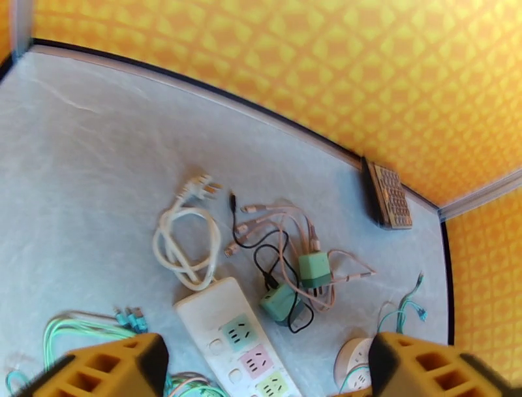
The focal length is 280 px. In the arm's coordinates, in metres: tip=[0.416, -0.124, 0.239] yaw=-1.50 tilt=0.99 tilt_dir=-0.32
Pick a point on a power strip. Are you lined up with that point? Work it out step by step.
Power strip: pixel (229, 333)
Going straight down, the gripper lands at: (162, 322)
Offset right in the image ≈ 0.070 m
Offset up in the image ≈ -0.007 m
Image right, in the arm's axes = (cos(yaw), sin(yaw)) = (cos(-1.50), sin(-1.50)) = (0.071, -0.997)
Image up, in the arm's axes = (-sin(yaw), cos(yaw)) = (0.997, 0.071)
Move = offset right * image right + offset up * image up = 0.070 * (0.071, -0.997) + (-0.007) * (0.997, 0.071) = (-0.002, -0.070) m
New position = tip + move = (0.416, -0.124) + (-0.002, -0.070) = (0.414, -0.194) m
Length of the move = sqrt((-0.002)^2 + (-0.070)^2) = 0.070 m
Lined up (within 0.02 m)? 0.070 >= 0.02, so no
